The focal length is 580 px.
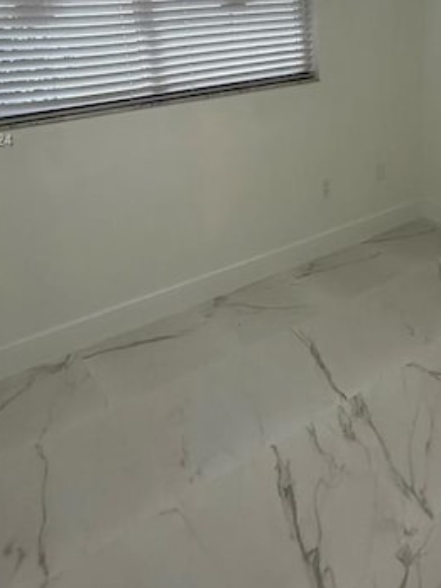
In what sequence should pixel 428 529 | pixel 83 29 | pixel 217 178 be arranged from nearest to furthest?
pixel 428 529
pixel 83 29
pixel 217 178

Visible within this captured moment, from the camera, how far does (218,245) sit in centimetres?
299

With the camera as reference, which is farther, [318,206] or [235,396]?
[318,206]

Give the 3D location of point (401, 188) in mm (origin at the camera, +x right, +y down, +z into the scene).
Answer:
(1120, -650, 3434)

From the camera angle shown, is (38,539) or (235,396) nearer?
(38,539)

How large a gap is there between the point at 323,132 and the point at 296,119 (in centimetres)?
20

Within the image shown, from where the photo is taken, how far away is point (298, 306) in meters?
2.91

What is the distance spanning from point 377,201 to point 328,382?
1397 millimetres

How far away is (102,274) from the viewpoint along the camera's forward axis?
109 inches

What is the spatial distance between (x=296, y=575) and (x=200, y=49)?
2.02 m

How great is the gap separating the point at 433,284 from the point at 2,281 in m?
1.95

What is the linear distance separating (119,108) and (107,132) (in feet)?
0.37

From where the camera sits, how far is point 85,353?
110 inches

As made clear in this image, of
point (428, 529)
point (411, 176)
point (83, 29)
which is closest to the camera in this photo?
point (428, 529)

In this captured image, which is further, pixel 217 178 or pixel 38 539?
pixel 217 178

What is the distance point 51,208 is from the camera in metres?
2.54

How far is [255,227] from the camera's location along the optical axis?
305 cm

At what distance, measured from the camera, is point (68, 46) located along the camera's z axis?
2320 mm

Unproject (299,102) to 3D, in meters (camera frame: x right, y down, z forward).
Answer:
(0.40, -0.99, 2.86)

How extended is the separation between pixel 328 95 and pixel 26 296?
67.0 inches

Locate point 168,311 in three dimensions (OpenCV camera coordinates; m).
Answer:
(-0.23, 0.05, 2.98)

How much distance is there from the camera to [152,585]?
1866mm

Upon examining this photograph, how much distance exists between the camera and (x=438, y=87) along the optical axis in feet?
10.1
